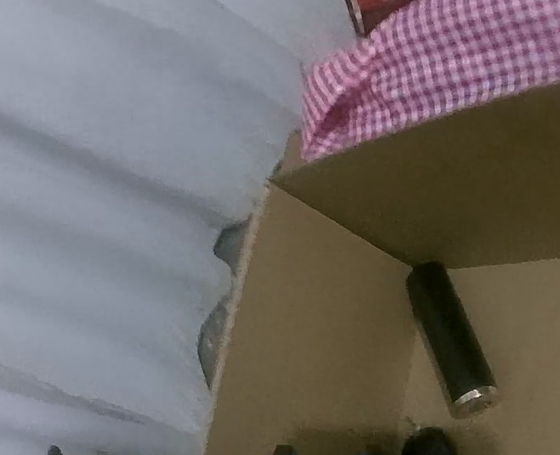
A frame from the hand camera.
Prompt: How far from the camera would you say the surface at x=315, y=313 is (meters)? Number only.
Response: 0.226

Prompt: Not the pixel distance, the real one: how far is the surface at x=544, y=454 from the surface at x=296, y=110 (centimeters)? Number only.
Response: 120.1

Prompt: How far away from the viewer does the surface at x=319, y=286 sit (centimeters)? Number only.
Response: 23.0

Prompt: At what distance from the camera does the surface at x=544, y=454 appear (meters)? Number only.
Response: 0.187

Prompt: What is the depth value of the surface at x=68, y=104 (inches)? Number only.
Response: 41.5

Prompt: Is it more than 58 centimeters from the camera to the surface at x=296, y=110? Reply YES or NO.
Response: YES

